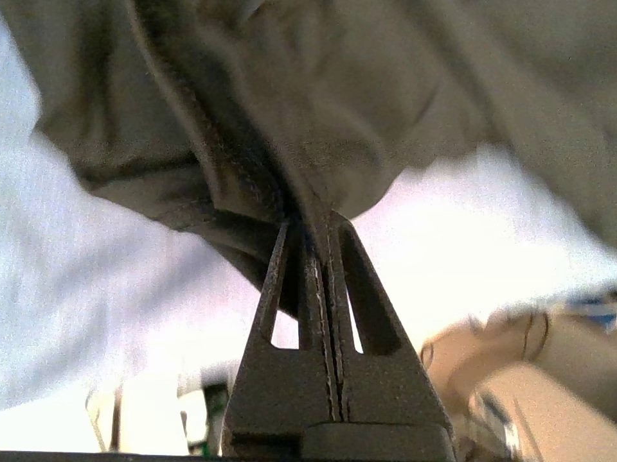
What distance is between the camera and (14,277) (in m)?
0.182

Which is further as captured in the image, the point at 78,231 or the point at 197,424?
the point at 197,424

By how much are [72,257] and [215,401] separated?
2.112 feet

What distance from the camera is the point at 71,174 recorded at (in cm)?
17.6

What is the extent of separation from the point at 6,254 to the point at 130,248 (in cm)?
5.3

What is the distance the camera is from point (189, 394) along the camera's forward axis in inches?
28.10

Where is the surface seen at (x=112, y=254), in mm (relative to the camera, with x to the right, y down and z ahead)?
(-95, 11, 197)

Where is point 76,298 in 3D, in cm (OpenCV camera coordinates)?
(-11.5, 3.3, 19.8)

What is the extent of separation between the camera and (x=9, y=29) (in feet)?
0.480

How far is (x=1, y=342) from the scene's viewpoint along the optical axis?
0.634 feet

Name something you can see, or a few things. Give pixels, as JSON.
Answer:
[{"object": "garment", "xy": [278, 128]}]

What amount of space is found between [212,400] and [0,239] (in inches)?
25.62

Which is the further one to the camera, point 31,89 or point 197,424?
point 197,424

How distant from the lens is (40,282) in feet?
0.614

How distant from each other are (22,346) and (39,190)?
0.084m

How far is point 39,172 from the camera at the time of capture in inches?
6.72

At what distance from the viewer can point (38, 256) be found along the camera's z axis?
0.182 metres
